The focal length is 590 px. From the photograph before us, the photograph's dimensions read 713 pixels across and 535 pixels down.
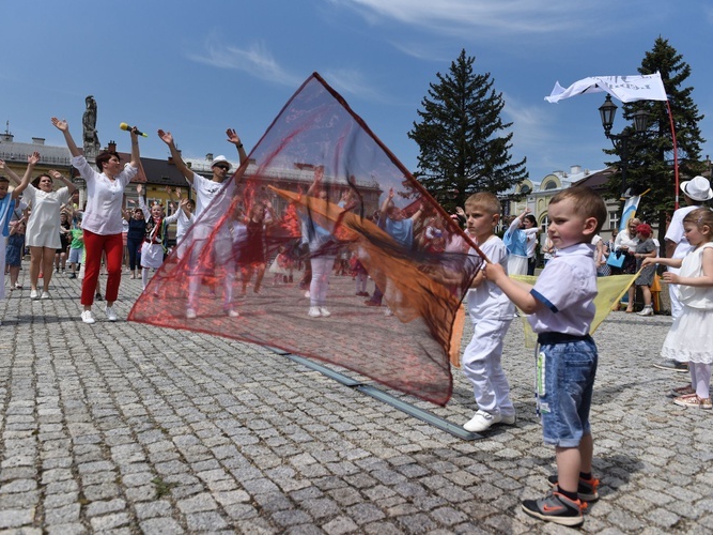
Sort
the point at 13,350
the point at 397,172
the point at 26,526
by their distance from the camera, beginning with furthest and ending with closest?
the point at 13,350 → the point at 397,172 → the point at 26,526

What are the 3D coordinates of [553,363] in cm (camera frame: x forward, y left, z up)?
(273, -91, -44)

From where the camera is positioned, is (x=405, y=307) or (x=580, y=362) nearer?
(x=580, y=362)

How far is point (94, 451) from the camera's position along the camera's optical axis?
10.6ft

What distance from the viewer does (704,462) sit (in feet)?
11.5

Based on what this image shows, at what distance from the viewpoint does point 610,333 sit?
9660mm

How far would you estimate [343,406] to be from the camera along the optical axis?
14.3ft

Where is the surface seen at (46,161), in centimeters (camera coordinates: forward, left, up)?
(7777, 4158, 1427)

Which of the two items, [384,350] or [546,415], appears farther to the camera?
[384,350]

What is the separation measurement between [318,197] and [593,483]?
6.73ft

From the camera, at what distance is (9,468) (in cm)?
295

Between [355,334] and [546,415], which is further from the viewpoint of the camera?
[355,334]

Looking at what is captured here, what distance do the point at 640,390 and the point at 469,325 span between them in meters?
3.86

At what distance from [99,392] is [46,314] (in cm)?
524

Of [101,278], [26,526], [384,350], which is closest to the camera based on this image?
[26,526]

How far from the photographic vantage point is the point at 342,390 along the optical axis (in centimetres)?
483

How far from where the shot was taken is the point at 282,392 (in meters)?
4.70

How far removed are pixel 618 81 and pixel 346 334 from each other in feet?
33.7

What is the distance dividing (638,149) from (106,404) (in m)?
47.1

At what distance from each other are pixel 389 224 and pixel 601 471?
1.83 metres

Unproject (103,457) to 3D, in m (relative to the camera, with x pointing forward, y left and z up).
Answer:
(3.15, 1.37, -1.03)

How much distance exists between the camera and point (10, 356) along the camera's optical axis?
5599mm

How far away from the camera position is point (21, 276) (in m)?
17.7
